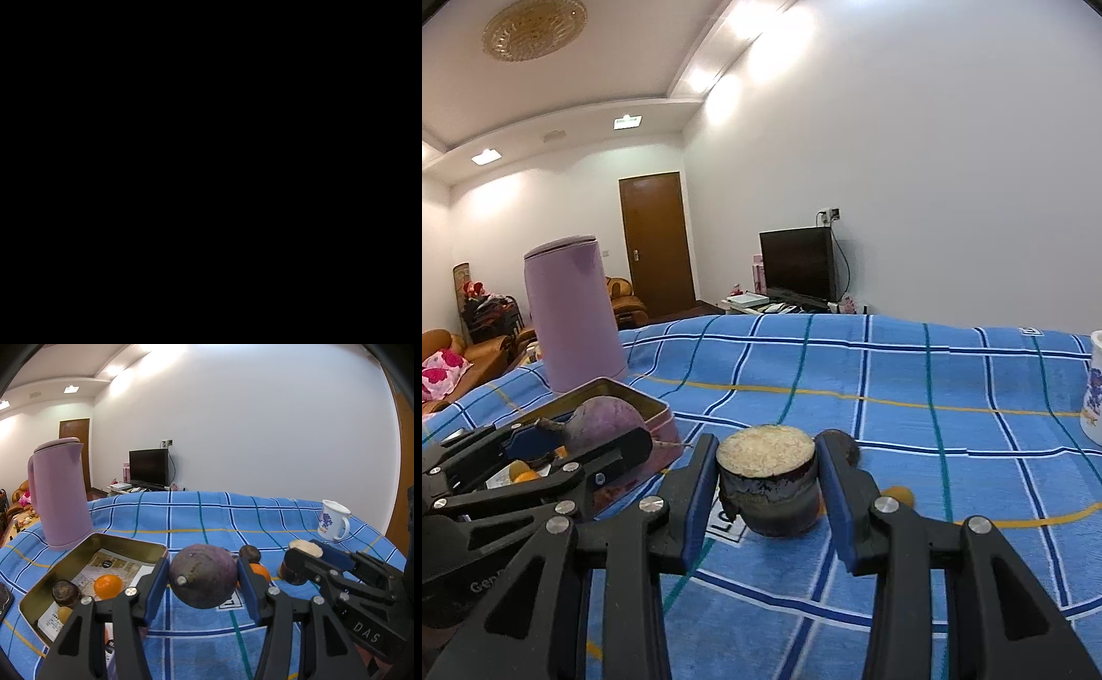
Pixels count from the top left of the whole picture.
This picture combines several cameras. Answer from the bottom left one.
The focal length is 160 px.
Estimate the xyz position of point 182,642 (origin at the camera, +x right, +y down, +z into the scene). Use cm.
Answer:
(-2.1, 12.9, 13.0)

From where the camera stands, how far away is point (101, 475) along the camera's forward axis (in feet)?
9.674

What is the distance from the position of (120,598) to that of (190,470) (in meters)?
1.720

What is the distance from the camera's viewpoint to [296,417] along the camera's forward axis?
939 mm

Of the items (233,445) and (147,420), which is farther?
(147,420)

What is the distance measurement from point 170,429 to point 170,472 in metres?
0.532

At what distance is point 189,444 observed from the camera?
157.6 centimetres

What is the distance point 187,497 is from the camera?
41.2cm

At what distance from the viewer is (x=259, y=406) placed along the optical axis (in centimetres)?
106.6

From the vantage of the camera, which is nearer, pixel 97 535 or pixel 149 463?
pixel 97 535

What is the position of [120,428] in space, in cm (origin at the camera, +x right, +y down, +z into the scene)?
(-142.8, -161.0, 214.4)

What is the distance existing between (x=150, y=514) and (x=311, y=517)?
1.557ft

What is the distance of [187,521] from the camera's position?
36.9cm

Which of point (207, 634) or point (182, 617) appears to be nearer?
point (207, 634)

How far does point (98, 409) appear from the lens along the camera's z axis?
2.442 m

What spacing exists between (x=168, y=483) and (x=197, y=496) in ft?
5.028

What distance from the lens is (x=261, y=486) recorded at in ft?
4.375
